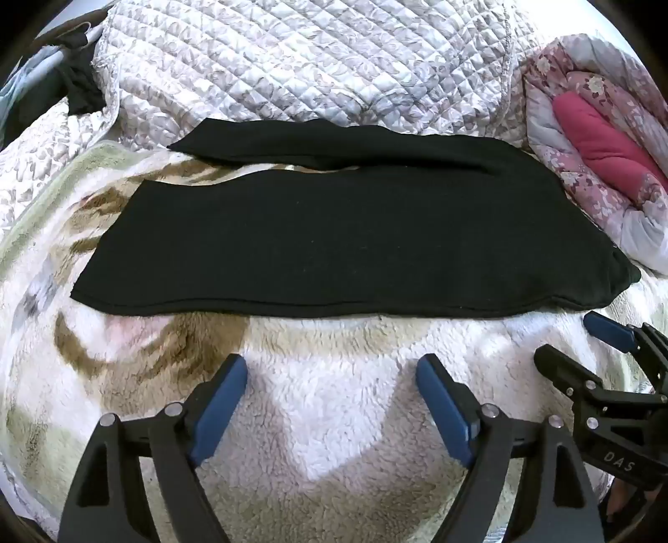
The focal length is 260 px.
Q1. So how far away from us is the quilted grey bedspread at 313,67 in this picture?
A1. approximately 30.4 cm

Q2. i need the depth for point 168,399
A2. approximately 9.8 cm

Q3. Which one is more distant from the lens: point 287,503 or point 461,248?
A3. point 461,248

